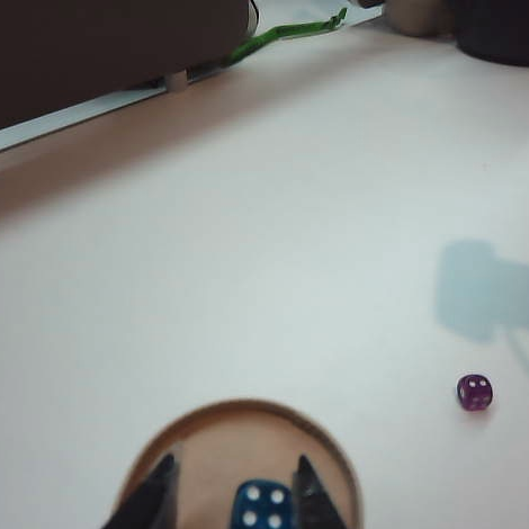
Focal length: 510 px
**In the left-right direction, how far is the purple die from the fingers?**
right 0.093 metres

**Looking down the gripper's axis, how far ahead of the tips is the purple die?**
0.113 metres

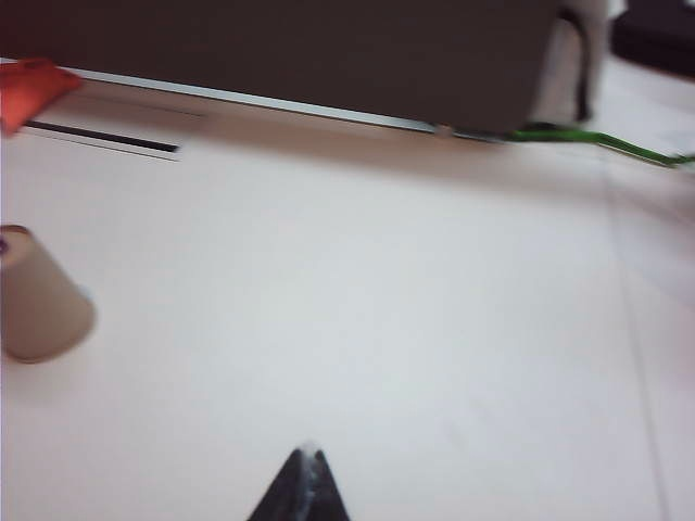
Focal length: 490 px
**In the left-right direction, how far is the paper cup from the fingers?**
left 0.238 metres

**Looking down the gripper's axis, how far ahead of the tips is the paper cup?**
0.244 metres

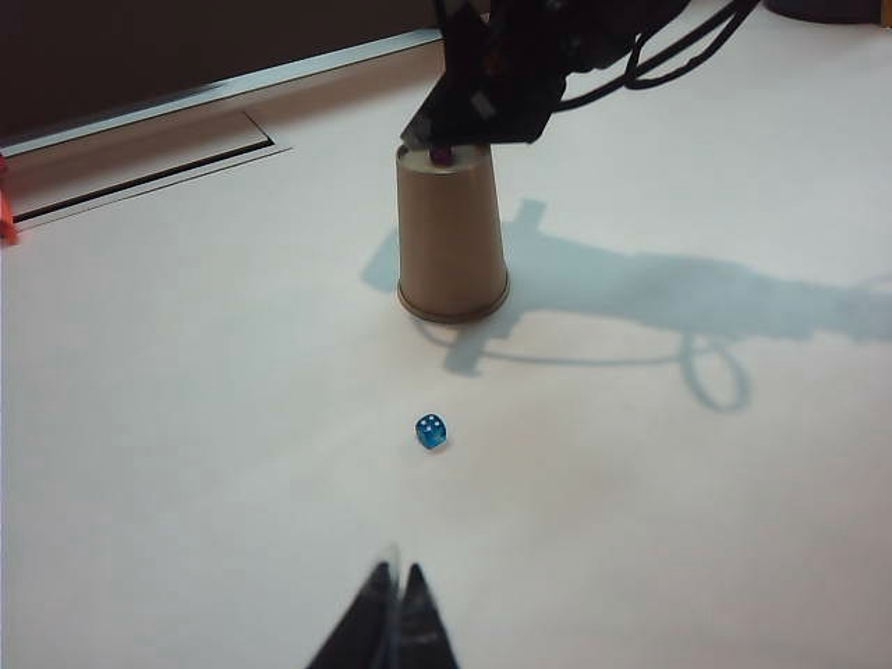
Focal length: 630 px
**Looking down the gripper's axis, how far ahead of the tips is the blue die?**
0.185 metres

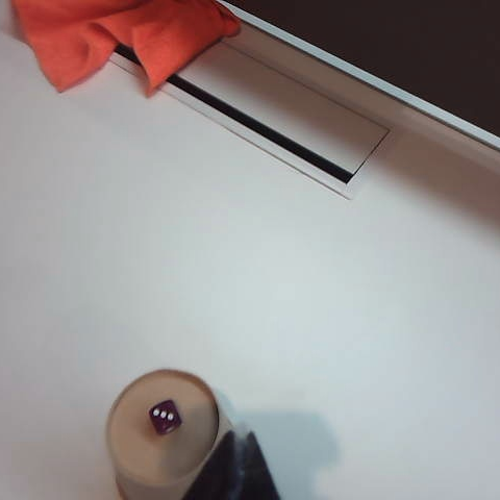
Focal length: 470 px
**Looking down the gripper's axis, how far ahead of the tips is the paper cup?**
0.069 metres

